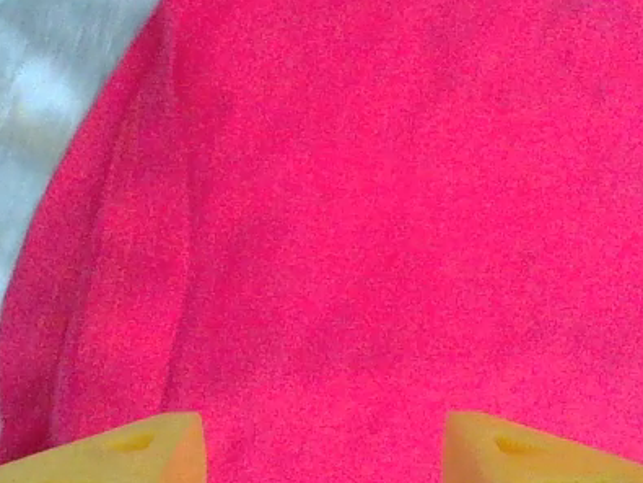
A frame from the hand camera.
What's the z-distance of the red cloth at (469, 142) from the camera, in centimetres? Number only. 20.8
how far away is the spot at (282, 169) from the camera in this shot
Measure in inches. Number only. 7.7
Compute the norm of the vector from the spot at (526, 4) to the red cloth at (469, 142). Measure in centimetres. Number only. 4.9
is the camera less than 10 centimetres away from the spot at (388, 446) no
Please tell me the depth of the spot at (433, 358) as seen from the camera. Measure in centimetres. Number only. 21.7
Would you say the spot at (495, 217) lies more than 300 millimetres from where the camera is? no
